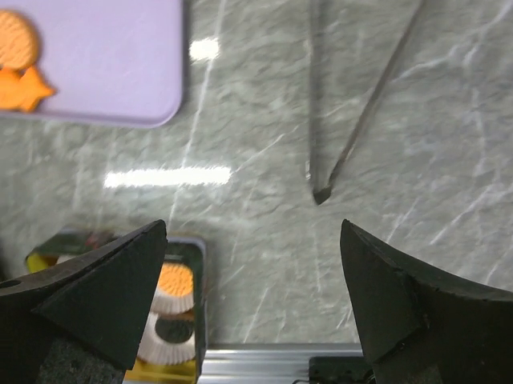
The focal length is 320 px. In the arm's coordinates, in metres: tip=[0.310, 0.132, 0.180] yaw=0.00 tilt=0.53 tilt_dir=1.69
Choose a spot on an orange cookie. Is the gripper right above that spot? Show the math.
Orange cookie: pixel (18, 36)
Spot straight below the gripper: (271, 150)
Offset right in the image ≈ -0.219 m
Offset up in the image ≈ 0.102 m
Image right, in the arm's axes = (cos(yaw), sin(yaw)) = (cos(0.00), sin(0.00)) = (1.000, 0.000)
Image up, in the arm's axes = (-sin(yaw), cos(yaw)) = (0.000, 1.000)
Move = offset right × image right + offset up × image up = -0.219 × (1.000, 0.000) + 0.102 × (0.000, 1.000) = (-0.219, 0.102) m
Goal = tip + move = (0.310, 0.132) + (-0.219, 0.102) = (0.091, 0.234) m
Distance to move = √((-0.219)² + 0.102²) = 0.242 m
Lined up (within 0.02 m)? 0.242 ≥ 0.02, so no
